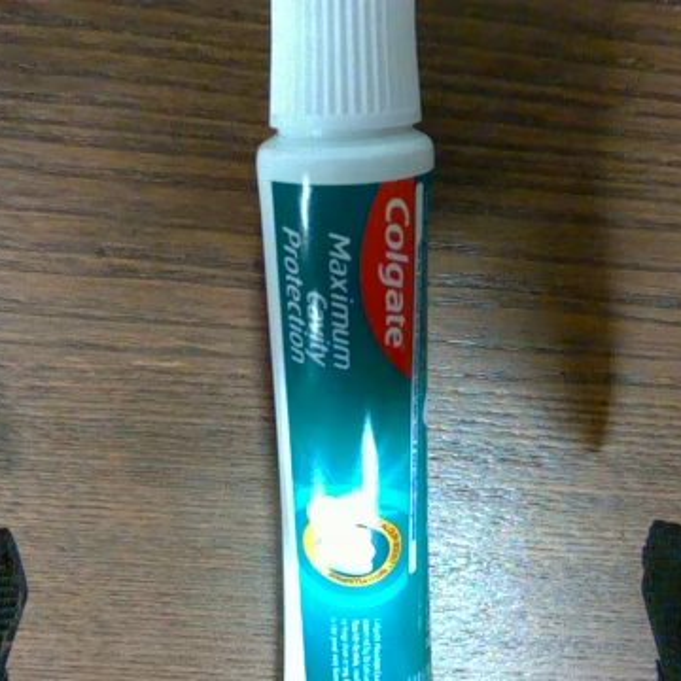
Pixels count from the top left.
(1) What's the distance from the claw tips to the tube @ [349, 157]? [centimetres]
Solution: 6.1 centimetres.
